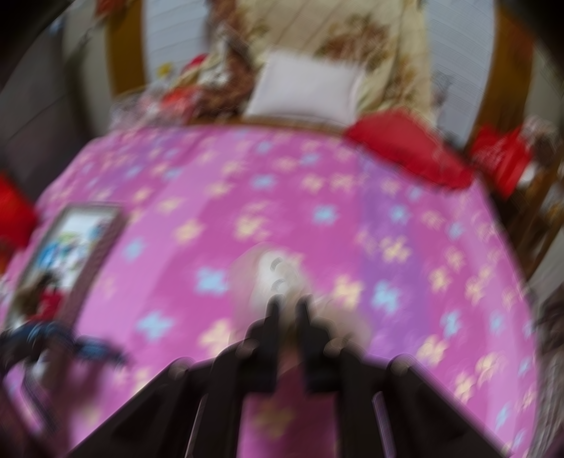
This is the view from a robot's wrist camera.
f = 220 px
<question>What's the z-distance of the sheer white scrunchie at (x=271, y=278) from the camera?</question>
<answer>Maybe 12.9 cm.</answer>
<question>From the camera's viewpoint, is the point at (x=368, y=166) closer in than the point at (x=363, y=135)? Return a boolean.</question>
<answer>True</answer>
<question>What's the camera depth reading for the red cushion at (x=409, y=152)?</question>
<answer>Roughly 45.1 cm from the viewpoint.</answer>
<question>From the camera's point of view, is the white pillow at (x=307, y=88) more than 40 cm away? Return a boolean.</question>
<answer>True</answer>
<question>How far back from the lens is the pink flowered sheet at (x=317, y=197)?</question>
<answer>Close to 36.3 cm.</answer>
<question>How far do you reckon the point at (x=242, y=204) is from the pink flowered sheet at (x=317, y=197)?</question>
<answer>It comes to 12.8 cm.</answer>
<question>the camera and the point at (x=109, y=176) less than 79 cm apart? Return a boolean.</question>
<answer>True</answer>
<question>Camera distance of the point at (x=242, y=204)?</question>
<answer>Somewhere near 34.2 cm.</answer>
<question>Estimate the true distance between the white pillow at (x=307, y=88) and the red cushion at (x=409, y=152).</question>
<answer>My estimate is 45.5 cm.</answer>
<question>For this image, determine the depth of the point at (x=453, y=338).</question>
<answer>20.9 cm.</answer>
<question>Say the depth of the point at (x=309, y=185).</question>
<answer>38.4 cm.</answer>
